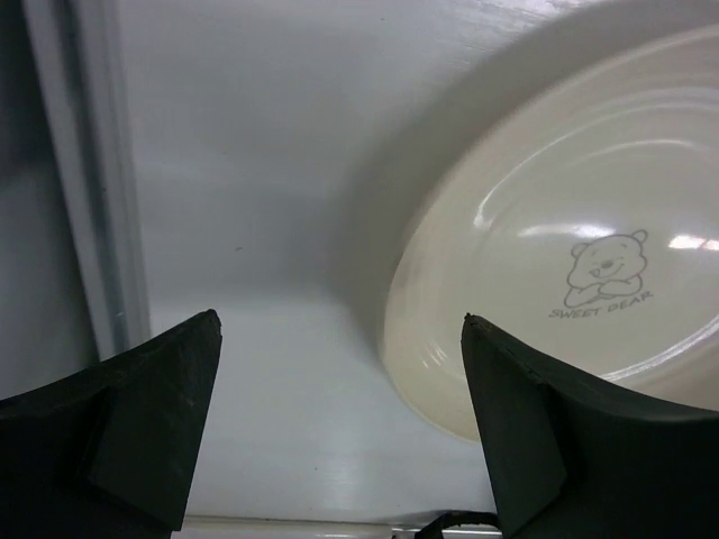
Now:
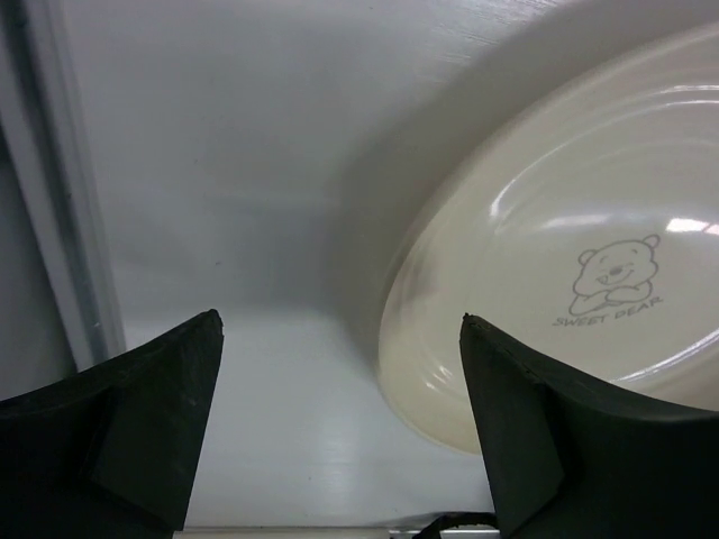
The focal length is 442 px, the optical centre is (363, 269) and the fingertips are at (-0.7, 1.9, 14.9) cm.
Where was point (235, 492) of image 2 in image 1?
[238, 482]
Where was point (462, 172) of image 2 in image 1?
[460, 166]
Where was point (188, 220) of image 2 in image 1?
[211, 208]
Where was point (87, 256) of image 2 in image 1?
[118, 245]
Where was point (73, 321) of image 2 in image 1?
[99, 310]
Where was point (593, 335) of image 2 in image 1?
[589, 327]
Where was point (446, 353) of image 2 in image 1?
[447, 341]
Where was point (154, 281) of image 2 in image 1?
[178, 266]
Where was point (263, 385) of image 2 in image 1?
[270, 370]
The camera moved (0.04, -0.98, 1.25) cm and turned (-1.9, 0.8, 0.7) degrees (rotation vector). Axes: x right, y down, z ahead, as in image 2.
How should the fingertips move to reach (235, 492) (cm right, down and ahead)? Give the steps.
In image 1: (238, 482)
Lens distortion: small
With the camera's turn undone = (238, 482) rotated by (1.9, -0.8, -0.7) degrees = (236, 467)
Shift in y = 467 − 492 = -25 px
Pixels from centre = 467 − 269 = 198 px
Depth = (focal length × move down − pixels from centre × move ahead) ÷ shift = (442 × (-0.98) − 198 × 1.25) ÷ (-25) = (-433.16 − 247.5) ÷ (-25) = -680.66 ÷ (-25) = 27.2 cm
Right of the camera ≈ -8.0 cm
Down from the camera ≈ 13.9 cm
From the fingertips = (right, down, depth) − fingertips = (-8.0, 13.9, 27.2) − (-0.7, 1.9, 14.9) = (-7.3, 12.0, 12.3) cm
Would the fingertips close on that exact spot? no
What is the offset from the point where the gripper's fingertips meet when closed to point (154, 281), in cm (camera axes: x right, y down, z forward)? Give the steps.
In image 1: (178, 266)
Lens distortion: small
With the camera's turn undone = (178, 266) rotated by (1.9, -0.8, -0.7) degrees = (170, 254)
Shift in y = 254 − 281 = -27 px
Pixels from centre = 254 − 269 = -15 px
Depth = (focal length × move down − pixels from centre × move ahead) ÷ shift = (442 × (-0.98) − (-15) × 1.25) ÷ (-27) = (-433.16 − (-18.75)) ÷ (-27) = -414.41 ÷ (-27) = 15.3 cm
Right of the camera = (x − centre x) × depth ÷ focal length = (154 − 363) × 15.3 ÷ 442 = -7.2 cm
Down from the camera = (y − centre y) × depth ÷ focal length = (281 − 269) × 15.3 ÷ 442 = 0.4 cm
From the fingertips = (right, down, depth) − fingertips = (-7.2, 0.4, 15.3) − (-0.7, 1.9, 14.9) = (-6.5, -1.5, 0.4) cm
Would the fingertips close on that exact spot? no
